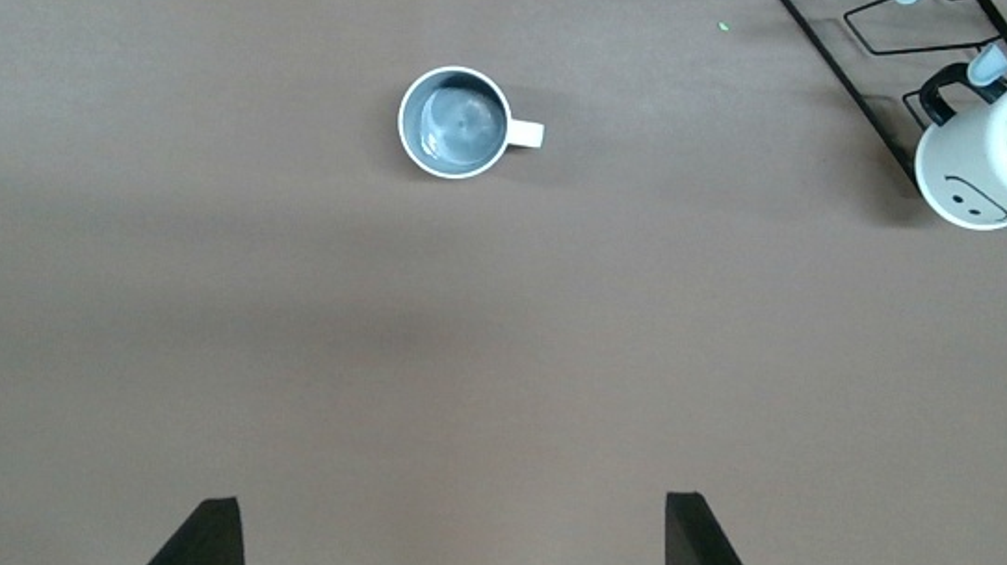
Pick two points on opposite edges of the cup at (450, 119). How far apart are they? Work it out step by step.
Physical span ~ 9.6 cm
Edge pixels: (413, 86), (496, 160)
Span in pixels = sqrt((496 - 413)**2 + (160 - 86)**2) = 111 px
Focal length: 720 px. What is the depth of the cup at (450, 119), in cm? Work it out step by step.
Distance = focal length * physical span / span in pixels = 720 * 9.6 / 111 = 62.3 cm
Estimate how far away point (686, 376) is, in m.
0.654
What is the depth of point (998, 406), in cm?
65.0
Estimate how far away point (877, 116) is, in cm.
61.1
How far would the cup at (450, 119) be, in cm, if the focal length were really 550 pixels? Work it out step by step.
Distance = focal length * physical span / span in pixels = 550 * 9.6 / 111 = 47.6 cm
